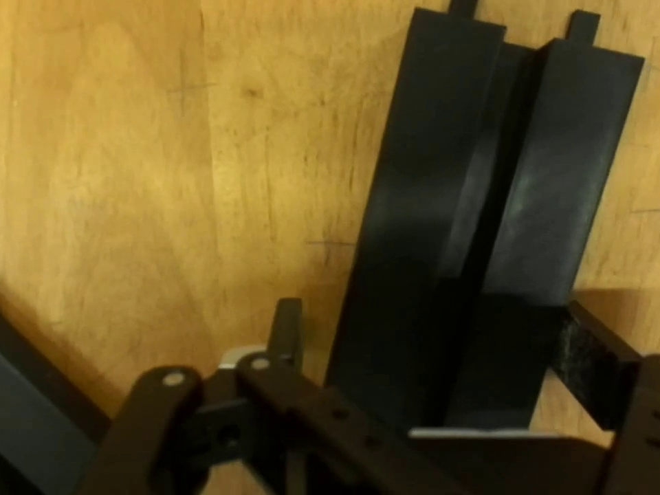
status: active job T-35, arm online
Query: How far away from the viewer does the point at 135,215 sit?
Result: It's roughly 0.162 m from the lens.
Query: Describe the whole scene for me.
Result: A long black part with a channel down its middle and two small tabs at its top end lies on a light wooden surface. Dark gripper fingers reach in from the bottom of the frame, on either side of the part. Part of another dark object shows in the lower left corner.
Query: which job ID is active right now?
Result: The active job is T-35.
Query: How do the point at 366,465 and the point at 582,27 compare, which is closer to the camera?
Result: The point at 366,465, by the look of it.
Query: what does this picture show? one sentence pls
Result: It's a wrist camera view of a dark gripper around a black channeled piece on a wooden tabletop.
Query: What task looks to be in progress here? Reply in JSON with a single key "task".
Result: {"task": "gripping or positioning a black grooved part on a wooden surface"}
